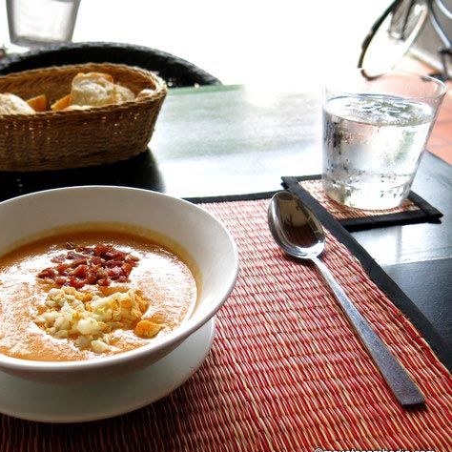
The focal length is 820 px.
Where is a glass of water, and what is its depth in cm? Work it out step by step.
Pixel: (376, 135)
Edge pixels: (347, 205), (402, 72)
Size in pixels = sqrt((402 - 347)^2 + (205 - 72)^2) = 144 px
Actual size: about 11.0 cm
Depth = focal length * actual size / size in pixels = 820 * 11.0 / 144 = 62.6 cm
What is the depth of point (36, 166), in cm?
72.0
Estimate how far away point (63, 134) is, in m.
0.701
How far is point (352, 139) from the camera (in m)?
0.627
